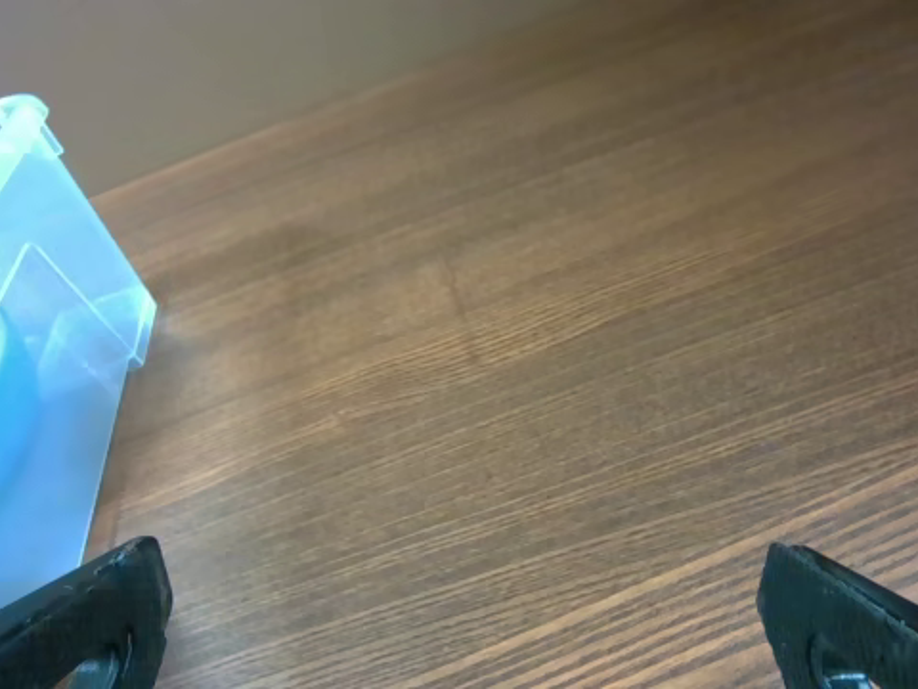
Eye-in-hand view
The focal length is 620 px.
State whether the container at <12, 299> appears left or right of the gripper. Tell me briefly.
Left, no doubt.
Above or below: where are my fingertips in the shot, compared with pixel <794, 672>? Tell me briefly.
In the shot, the fingertips are above pixel <794, 672>.
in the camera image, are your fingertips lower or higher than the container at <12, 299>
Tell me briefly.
The fingertips are lower in the camera image.
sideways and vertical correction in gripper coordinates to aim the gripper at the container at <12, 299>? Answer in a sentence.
It's 21.0 cm left and 2.5 cm down in the gripper's frame.
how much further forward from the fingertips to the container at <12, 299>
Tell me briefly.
18.4 cm from the fingertips.
